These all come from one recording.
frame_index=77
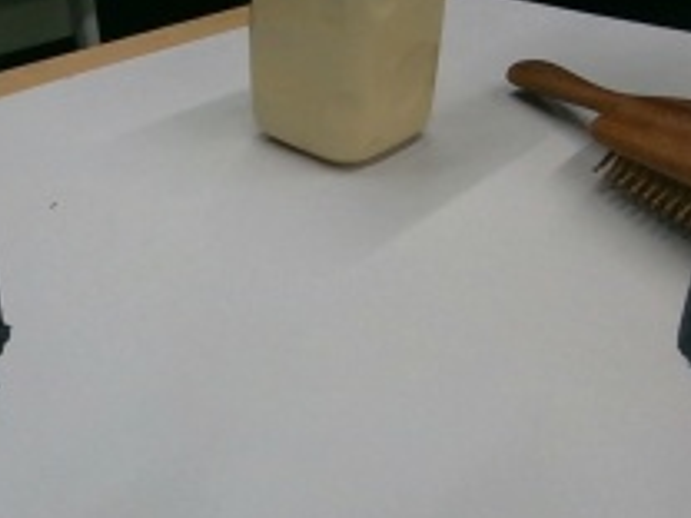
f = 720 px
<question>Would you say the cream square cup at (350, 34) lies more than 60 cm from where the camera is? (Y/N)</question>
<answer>N</answer>
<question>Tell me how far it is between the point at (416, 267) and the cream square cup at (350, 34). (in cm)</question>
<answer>11.4 cm</answer>
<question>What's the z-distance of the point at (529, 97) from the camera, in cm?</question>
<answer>47.5 cm</answer>
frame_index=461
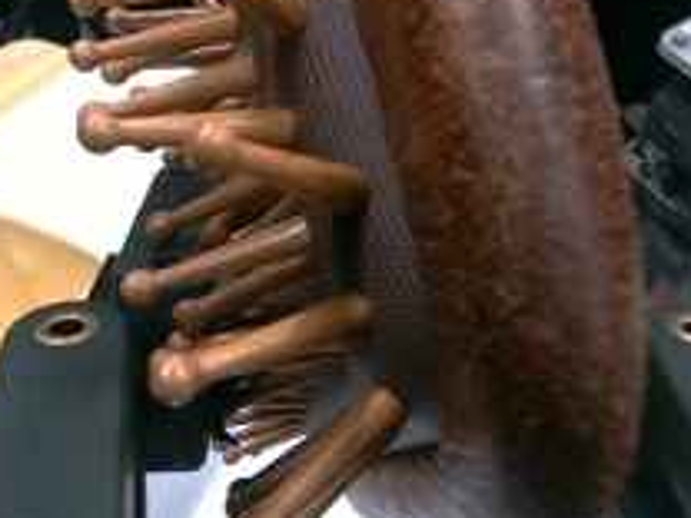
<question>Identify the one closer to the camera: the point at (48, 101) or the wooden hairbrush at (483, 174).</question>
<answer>The wooden hairbrush at (483, 174)</answer>
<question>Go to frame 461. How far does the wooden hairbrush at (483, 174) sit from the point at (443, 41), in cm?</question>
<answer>1.1 cm</answer>
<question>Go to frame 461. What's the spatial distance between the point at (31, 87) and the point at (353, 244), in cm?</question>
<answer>58.3 cm</answer>
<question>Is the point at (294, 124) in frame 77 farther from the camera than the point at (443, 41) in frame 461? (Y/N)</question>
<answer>Y</answer>
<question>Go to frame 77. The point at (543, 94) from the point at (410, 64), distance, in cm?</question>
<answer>12.4 cm</answer>
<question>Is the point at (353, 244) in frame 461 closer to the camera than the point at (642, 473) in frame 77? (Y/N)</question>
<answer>Y</answer>
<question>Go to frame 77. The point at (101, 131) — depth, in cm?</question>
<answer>41.0 cm</answer>
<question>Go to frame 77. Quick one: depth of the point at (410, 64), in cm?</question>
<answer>36.9 cm</answer>
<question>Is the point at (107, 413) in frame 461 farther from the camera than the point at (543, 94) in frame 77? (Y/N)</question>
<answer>N</answer>
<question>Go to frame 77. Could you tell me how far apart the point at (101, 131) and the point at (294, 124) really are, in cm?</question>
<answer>11.9 cm</answer>
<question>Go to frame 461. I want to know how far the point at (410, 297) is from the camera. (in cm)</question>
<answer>7.2 cm</answer>
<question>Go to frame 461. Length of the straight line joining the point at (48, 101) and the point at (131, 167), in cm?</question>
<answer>11.1 cm</answer>
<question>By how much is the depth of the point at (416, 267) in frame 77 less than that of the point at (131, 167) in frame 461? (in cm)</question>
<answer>18.5 cm</answer>
